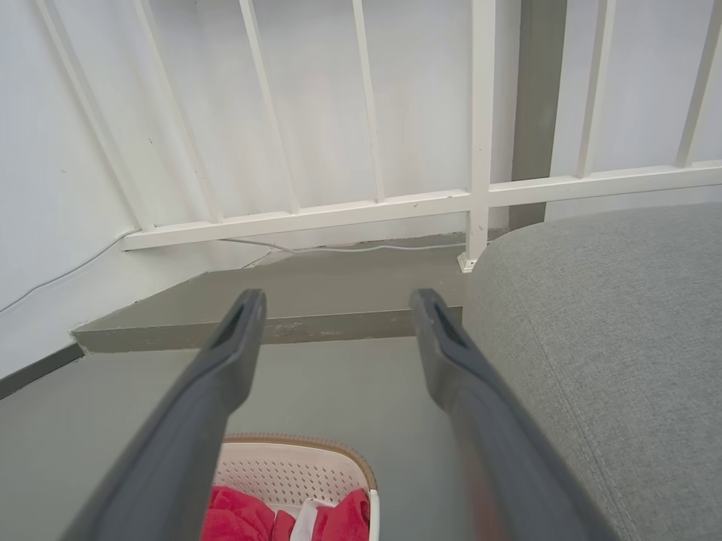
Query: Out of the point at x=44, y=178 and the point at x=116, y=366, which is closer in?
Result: point at x=44, y=178
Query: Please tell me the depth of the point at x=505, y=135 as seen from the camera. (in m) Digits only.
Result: 0.985
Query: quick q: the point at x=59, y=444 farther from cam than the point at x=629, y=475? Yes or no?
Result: Yes.
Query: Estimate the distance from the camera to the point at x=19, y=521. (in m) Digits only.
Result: 0.538
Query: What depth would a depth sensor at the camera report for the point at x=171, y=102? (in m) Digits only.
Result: 0.713
